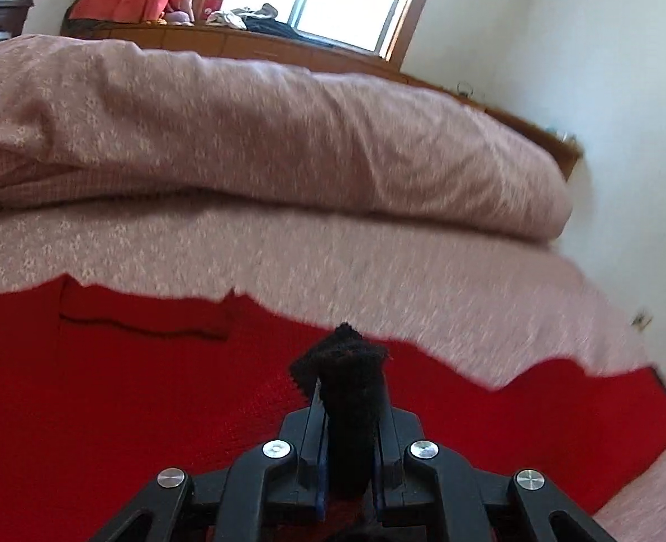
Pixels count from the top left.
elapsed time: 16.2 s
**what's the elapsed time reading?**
16.2 s

**Which has the larger depth value, the point at x=531, y=190 or the red sweater @ x=103, y=412?**
point at x=531, y=190

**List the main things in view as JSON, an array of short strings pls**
["black gripper", "dark fuzzy fabric", "red sweater", "pink patterned bedding", "wooden ledge", "window", "pale wall"]

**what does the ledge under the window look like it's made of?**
Wood

**i need the depth for the point at x=181, y=385
[inches]**
7.5

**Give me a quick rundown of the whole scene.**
A black gripper is holding a piece of dark fuzzy fabric above a red garment laid out on a bed. The bed has pink patterned bedding, with a rolled or folded cover across it. Behind it there's a wooden ledge with some items on it, a window and a pale wall.

**I'd like the distance from the camera to the point at x=612, y=97. [inches]**
47.6

